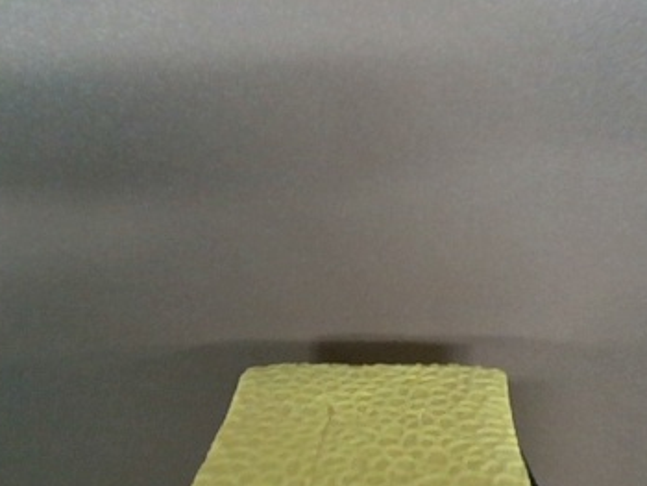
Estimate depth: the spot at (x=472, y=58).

6.2 inches

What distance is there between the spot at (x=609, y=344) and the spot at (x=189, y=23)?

5.0 inches

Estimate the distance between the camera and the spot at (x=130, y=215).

7.2 inches

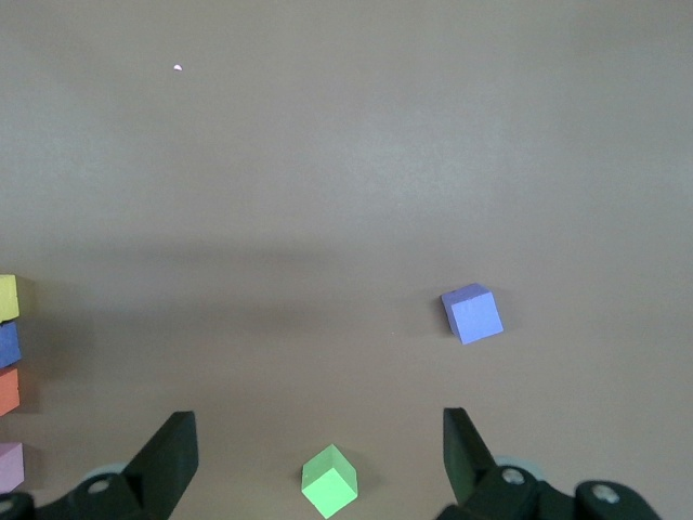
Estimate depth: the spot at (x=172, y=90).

22.5 inches

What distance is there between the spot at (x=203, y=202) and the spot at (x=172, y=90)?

6.1 inches

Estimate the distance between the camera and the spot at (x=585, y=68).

22.7 inches

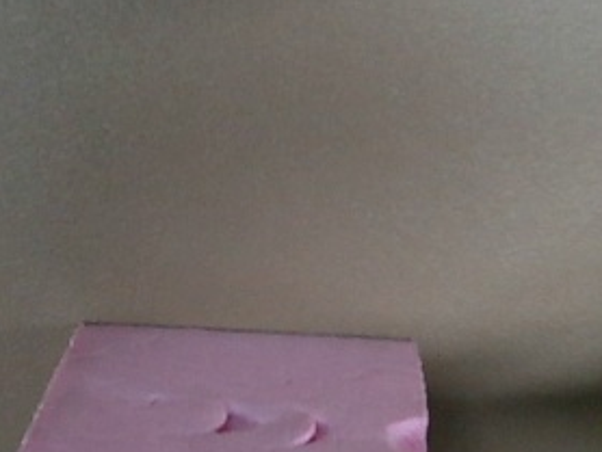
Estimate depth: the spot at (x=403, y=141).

5.3 inches

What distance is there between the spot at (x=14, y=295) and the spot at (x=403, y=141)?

2.9 inches

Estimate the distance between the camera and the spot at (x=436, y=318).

5.8 inches

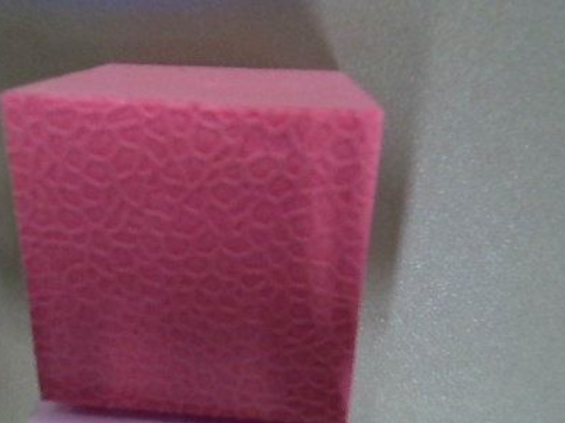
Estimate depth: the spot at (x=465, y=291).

6.2 inches

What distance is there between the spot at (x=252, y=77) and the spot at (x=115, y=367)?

2.6 inches

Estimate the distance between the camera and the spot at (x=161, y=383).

3.8 inches

